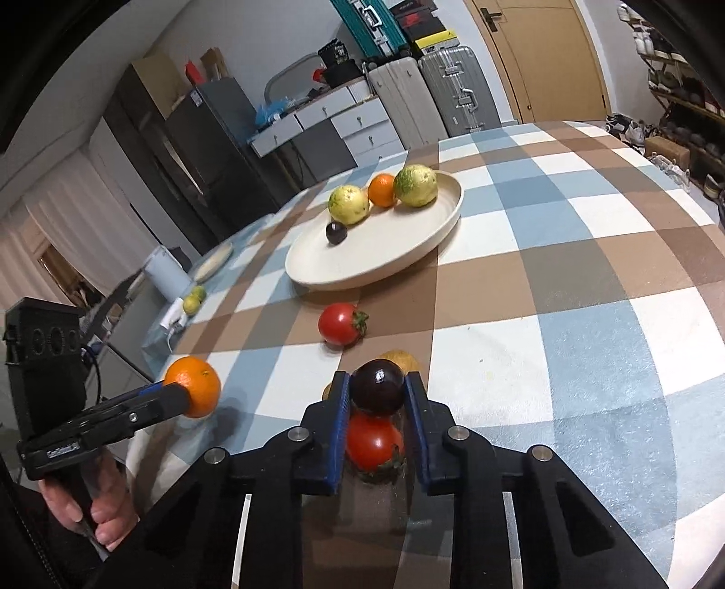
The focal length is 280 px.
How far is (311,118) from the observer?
145.1 centimetres

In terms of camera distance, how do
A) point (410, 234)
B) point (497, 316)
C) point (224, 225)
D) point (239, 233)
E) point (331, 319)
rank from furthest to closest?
1. point (224, 225)
2. point (239, 233)
3. point (410, 234)
4. point (331, 319)
5. point (497, 316)

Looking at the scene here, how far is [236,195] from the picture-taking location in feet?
6.367

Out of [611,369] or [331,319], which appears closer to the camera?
[611,369]

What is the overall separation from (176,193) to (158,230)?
27.62 inches

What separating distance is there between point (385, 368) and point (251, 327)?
0.214 metres

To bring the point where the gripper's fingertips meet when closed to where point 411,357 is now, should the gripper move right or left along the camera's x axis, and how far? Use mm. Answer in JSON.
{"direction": "right", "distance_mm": 19}

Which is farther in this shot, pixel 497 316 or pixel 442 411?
pixel 497 316

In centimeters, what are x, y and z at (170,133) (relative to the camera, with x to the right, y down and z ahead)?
(-170.8, -150.6, 147.0)

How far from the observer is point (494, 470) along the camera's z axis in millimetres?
60

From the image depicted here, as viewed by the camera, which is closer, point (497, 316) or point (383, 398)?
point (383, 398)

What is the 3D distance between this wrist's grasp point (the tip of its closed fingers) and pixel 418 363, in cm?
3.8

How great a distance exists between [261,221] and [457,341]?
1071 millimetres

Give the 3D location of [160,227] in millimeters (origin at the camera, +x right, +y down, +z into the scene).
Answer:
(-2434, -982, 2350)

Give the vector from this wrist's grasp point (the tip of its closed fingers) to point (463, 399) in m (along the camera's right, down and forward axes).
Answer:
(0.044, 0.008, 0.003)

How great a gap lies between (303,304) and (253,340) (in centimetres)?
6.6

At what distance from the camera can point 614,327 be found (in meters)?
0.111

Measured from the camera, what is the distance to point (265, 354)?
0.775ft

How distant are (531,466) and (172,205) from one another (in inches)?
125.03

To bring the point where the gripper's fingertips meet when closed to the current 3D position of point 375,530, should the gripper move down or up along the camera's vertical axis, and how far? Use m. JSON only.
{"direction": "down", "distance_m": 0.066}

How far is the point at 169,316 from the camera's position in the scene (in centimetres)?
72.0

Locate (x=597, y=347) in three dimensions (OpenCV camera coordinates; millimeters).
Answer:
(117, 18, 111)

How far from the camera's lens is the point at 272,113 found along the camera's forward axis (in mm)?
1580

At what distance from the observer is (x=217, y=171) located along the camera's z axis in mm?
1763

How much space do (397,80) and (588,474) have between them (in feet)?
5.946

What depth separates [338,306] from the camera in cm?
18.9

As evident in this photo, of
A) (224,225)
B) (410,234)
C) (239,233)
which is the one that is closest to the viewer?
(410,234)
